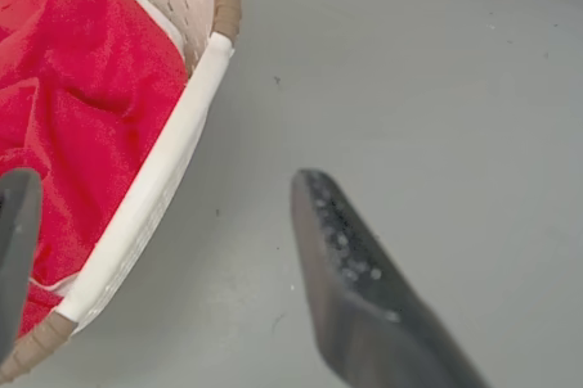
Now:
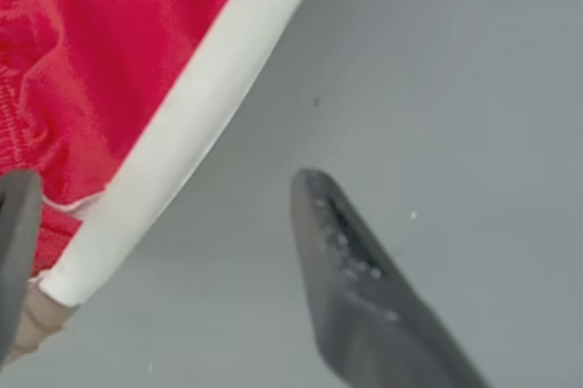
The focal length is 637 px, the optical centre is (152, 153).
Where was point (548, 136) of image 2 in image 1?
[375, 227]
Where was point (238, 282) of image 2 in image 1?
[169, 353]
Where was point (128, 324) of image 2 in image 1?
out of view
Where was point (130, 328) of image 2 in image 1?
out of view
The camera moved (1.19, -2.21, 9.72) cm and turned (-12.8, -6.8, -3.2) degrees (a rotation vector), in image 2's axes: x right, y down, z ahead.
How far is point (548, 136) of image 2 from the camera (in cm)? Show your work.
Same point in image 1: (375, 227)
Lens distortion: too large to triangulate
Depth ≈ 25.2 cm
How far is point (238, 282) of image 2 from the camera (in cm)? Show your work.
Same point in image 1: (169, 353)
Lens distortion: small
With the camera's turn undone = (169, 353) rotated by (12.8, 6.8, 3.2) degrees = (236, 208)
Disparity in y = 208 - 282 = -74 px
Pixels from centre = 208 - 153 = 55 px
Depth = (focal length * move down - pixels from centre * move ahead) / disparity = (637 * (-2.21) - 55 * 9.72) / (-74) = (-1407.77 - 534.6) / (-74) = -1942.37 / (-74) = 26.2 cm
